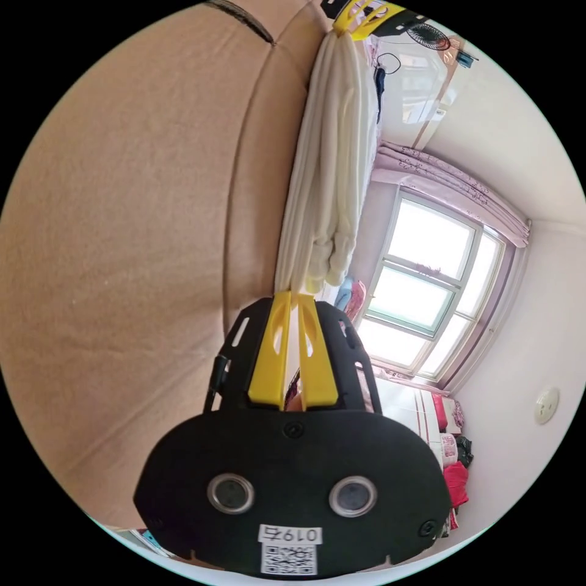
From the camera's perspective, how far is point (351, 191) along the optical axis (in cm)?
18.0

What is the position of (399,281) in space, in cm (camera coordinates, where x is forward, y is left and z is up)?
(305.8, -207.2, 32.9)

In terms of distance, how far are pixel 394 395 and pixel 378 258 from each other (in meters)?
2.76

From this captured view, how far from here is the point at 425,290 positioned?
2.91 metres

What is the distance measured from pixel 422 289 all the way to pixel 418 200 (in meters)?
1.70

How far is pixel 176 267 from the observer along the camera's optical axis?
9.9 cm

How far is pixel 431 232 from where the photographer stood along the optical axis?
8.063 feet

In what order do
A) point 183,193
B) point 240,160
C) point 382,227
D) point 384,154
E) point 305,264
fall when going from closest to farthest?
point 183,193
point 240,160
point 305,264
point 384,154
point 382,227

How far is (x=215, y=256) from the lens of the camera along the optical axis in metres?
0.13

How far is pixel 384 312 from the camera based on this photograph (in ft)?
11.20

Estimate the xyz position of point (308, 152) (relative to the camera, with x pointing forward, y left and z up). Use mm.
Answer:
(164, -16, 174)

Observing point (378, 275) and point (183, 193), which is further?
point (378, 275)

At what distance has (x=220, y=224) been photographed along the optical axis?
4.85 inches

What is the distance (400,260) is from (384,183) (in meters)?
1.45

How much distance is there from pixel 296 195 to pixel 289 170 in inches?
1.33

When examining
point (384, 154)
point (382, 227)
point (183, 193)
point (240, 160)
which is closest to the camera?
point (183, 193)

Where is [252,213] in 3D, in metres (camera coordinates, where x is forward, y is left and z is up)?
(0.153, 0.041, 0.082)

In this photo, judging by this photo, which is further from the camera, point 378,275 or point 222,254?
point 378,275

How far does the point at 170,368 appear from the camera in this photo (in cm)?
11.2

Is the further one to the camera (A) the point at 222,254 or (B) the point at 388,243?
(B) the point at 388,243

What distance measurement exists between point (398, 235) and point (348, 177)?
130.68 inches

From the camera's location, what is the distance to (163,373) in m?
0.11

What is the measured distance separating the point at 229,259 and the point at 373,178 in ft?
10.51
